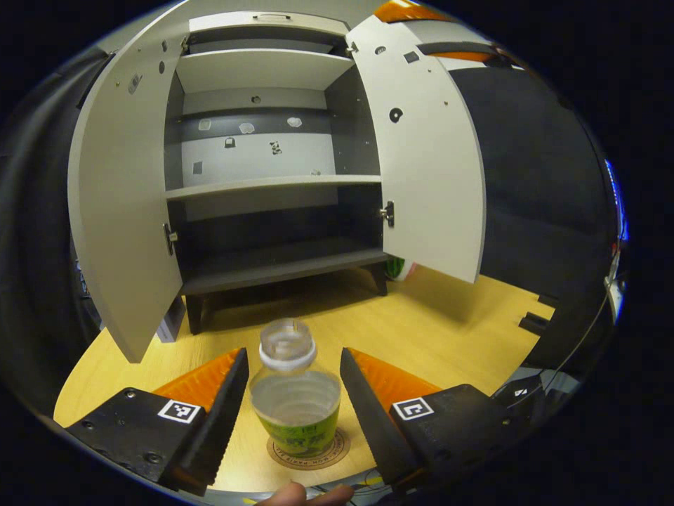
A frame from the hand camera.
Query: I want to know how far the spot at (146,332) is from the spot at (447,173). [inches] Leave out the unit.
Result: 19.5
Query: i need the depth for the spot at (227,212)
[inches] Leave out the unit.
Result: 22.2
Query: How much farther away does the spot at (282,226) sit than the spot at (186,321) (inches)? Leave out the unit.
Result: 8.2
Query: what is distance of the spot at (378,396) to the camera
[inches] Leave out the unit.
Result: 3.4
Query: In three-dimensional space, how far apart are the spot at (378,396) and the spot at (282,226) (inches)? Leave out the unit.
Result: 23.8
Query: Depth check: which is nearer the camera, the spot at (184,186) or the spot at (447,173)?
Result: spot at (447,173)
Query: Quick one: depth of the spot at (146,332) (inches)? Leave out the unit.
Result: 6.6
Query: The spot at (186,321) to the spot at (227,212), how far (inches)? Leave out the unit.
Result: 14.0
